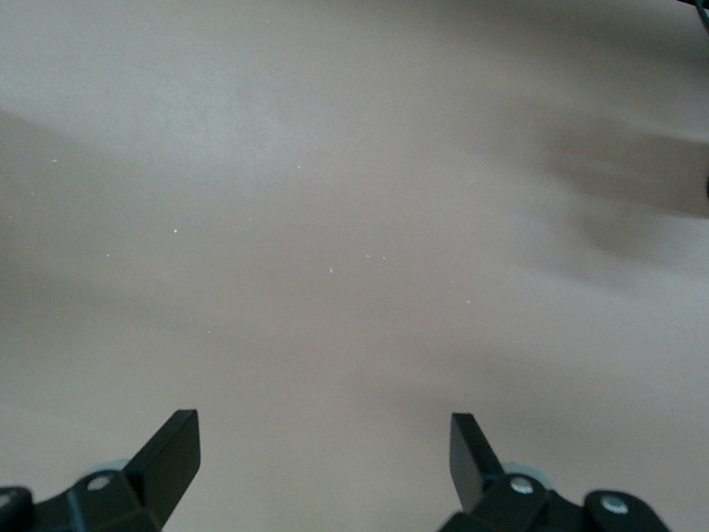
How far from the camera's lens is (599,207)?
57.2cm

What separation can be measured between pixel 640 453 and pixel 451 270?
384 mm

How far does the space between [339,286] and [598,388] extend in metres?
0.393

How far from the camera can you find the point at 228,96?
0.569 meters

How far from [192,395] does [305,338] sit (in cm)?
18.7

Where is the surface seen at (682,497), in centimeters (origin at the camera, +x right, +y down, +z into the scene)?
(47.0, 33.1, 61.5)

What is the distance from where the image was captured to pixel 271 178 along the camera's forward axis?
1.901 feet

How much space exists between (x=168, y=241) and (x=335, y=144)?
0.265 m

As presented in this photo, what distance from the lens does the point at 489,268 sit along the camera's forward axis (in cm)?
58.5

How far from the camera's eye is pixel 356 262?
58.9 centimetres

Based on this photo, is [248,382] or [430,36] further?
[248,382]

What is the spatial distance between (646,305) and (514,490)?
602 millimetres

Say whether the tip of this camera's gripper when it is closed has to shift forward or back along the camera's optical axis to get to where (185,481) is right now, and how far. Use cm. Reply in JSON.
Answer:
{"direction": "back", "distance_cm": 2.5}

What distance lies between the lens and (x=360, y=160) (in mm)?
574

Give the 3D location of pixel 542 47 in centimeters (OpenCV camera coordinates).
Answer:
(24.0, -28.6, 55.1)

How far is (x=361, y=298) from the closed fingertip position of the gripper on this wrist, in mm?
431

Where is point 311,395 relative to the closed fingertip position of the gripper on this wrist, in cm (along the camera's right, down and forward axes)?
(-5.4, 12.2, 44.9)

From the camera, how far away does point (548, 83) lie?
55.6 cm

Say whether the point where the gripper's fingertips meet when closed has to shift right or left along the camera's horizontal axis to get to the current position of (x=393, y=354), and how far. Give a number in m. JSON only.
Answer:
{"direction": "right", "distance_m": 0.062}

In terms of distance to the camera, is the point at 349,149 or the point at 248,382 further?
the point at 248,382

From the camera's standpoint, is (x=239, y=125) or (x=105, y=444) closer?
(x=239, y=125)

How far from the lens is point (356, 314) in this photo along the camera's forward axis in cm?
59.7

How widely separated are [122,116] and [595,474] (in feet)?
2.735

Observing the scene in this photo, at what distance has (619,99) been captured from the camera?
55.6 cm

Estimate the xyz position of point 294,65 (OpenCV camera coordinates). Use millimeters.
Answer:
(-83, -266, 562)
